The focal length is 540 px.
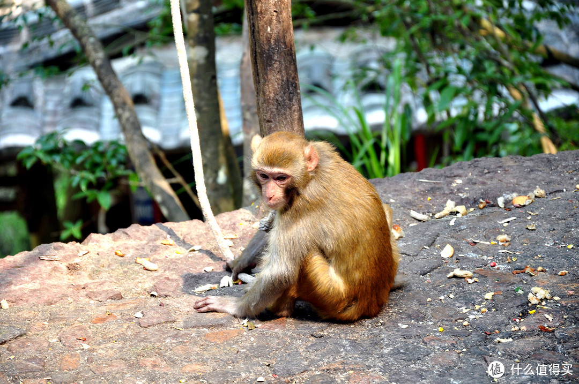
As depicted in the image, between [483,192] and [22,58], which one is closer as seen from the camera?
[483,192]

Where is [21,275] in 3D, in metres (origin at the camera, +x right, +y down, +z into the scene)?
(-1.82, 0.56, 3.63)

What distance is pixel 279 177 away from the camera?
3.11 metres

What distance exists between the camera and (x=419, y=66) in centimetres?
730

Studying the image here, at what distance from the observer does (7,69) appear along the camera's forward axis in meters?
7.45

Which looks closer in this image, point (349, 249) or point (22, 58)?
point (349, 249)

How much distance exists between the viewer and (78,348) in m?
2.89

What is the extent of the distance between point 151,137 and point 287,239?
3.81m

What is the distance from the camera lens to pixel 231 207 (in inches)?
230

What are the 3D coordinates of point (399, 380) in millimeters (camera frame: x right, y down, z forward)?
(518, 892, 2529)

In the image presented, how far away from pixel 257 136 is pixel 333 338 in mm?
1335

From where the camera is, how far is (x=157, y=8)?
731cm

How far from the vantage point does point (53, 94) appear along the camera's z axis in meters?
7.14

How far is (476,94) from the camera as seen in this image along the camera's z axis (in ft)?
25.2

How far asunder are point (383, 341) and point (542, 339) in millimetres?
802

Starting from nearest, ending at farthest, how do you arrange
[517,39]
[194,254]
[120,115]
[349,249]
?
[349,249] < [194,254] < [120,115] < [517,39]

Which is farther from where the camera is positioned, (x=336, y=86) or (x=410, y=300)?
(x=336, y=86)

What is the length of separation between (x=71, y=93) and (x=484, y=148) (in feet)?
17.2

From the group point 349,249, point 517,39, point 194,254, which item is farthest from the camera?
point 517,39

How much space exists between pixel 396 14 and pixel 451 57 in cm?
98

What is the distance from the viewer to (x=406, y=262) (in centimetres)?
384

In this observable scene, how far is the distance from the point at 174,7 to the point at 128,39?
4.80 m

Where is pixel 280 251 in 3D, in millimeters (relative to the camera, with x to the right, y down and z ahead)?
(-54, 345, 3072)
